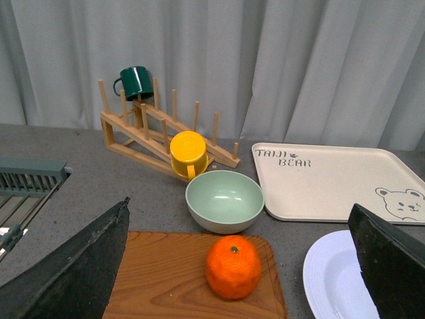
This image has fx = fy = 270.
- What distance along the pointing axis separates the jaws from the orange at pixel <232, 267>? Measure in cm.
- 13.6 cm
